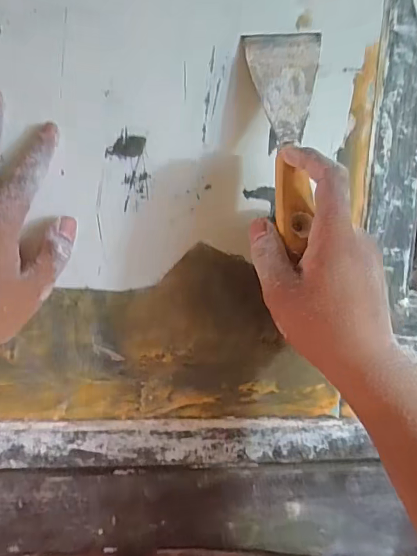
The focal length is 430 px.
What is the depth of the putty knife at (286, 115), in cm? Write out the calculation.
Opposite edges: (281, 34), (292, 261)
Actual size across the view ≈ 15.9 cm
Size in the image = sqrt((292 - 281)^2 + (261 - 34)^2) = 227 px
Distance from the camera = focal length * actual size / size in the image = 430 * 15.9 / 227 = 30.1 cm
